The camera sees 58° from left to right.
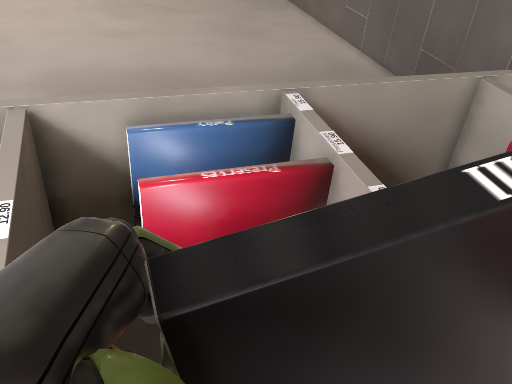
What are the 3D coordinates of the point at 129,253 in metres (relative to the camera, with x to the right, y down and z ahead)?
(-0.035, 0.017, 0.127)

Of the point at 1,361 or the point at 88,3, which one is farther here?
the point at 88,3

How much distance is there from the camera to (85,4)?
243.0 centimetres

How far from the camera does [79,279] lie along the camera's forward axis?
0.104 m

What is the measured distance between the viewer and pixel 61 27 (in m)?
2.100

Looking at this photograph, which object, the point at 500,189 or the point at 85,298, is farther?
the point at 500,189

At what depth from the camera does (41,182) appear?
0.684m

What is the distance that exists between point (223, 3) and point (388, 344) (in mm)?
2753

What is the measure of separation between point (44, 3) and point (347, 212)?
106.00 inches

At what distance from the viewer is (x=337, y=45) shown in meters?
2.195

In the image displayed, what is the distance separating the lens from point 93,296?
104 mm

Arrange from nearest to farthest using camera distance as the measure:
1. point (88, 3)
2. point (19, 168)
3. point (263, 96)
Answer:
1. point (19, 168)
2. point (263, 96)
3. point (88, 3)

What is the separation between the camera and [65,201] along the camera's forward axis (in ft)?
2.420

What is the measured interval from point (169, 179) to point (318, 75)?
142.7 centimetres

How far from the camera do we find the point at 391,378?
181 mm

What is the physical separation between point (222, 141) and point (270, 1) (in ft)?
7.715

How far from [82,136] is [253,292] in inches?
24.73

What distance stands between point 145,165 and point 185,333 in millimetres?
575

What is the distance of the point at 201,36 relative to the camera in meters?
2.149

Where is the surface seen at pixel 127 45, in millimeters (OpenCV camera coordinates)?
(-546, -622, 1975)

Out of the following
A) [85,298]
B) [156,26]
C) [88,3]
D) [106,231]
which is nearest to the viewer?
[85,298]

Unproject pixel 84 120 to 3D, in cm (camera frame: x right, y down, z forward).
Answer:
(-24.8, -10.3, 67.1)

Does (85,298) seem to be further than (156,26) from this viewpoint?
No
